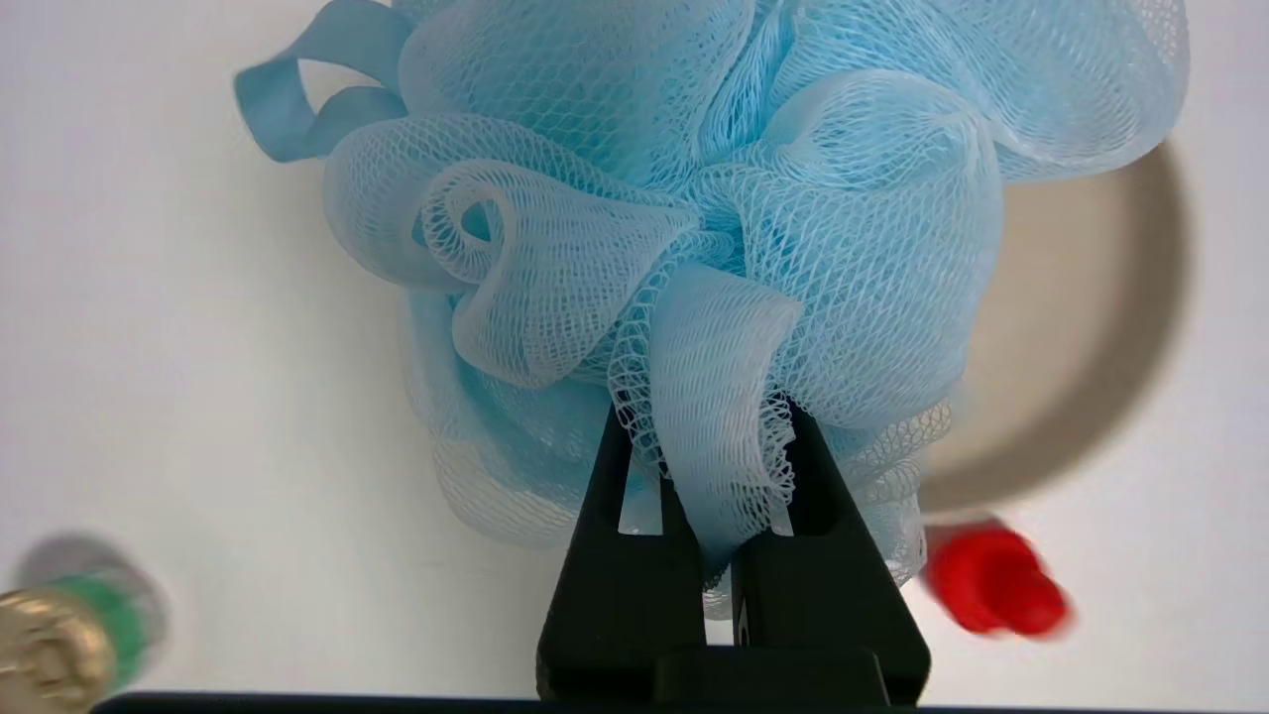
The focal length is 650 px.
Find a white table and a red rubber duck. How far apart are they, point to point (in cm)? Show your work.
White table: at (149, 346), depth ≈ 31.0 cm
Red rubber duck: at (996, 580), depth ≈ 26.5 cm
Offset in the image plane ≈ 39.7 cm
Depth offset = 31.0 - 26.5 = 4.5 cm
Total distance = √(offset in the image plane² + depth offset²) = √(39.7² + 4.5²) = 40.0 cm
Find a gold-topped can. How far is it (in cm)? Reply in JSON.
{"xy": [59, 645], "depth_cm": 27.7}
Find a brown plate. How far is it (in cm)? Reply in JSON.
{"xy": [1092, 327], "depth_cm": 29.0}
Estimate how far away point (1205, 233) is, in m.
0.29
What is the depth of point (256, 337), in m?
0.31
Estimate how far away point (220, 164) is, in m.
0.31
